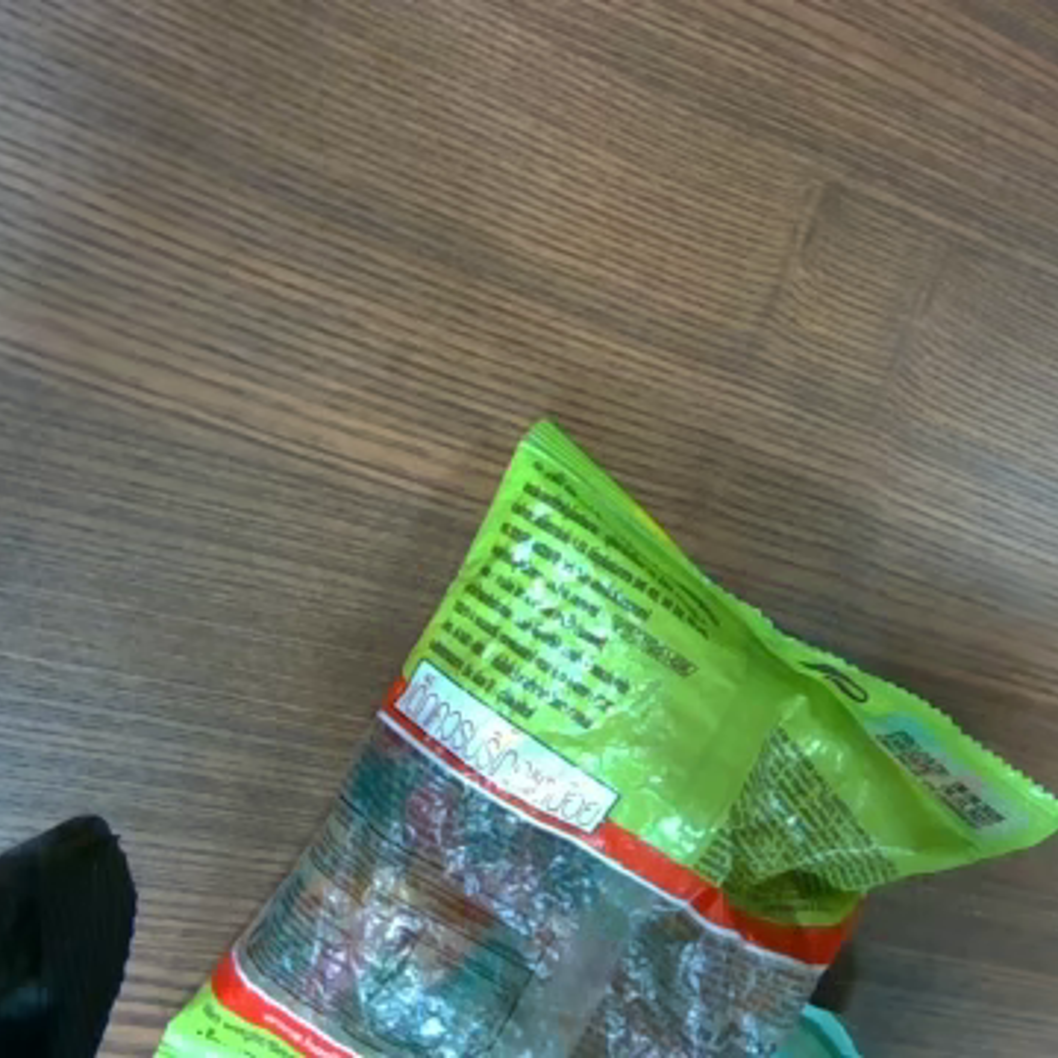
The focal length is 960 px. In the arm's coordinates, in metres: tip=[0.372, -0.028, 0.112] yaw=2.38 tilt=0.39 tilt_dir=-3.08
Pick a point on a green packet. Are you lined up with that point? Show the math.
Green packet: at (642, 794)
Where the gripper would land: (463, 603)
Error right in the picture ~ 0.032 m
Error up in the picture ~ -0.035 m
Picture right, in the arm's axes = (cos(yaw), sin(yaw)) = (cos(2.38), sin(2.38)) = (-0.724, 0.690)
Picture up, in the arm's axes = (-sin(yaw), cos(yaw)) = (-0.690, -0.724)
Move = error right * picture right + error up * picture up = 0.032 * (-0.724, 0.690) + (-0.035) * (-0.690, -0.724) = (0.001, 0.047) m
New position = tip + move = (0.372, -0.028) + (0.001, 0.047) = (0.373, 0.019) m
Distance to move = sqrt(0.001**2 + 0.047**2) = 0.047 m
Lined up (within 0.02 m)? 0.047 >= 0.02, so no
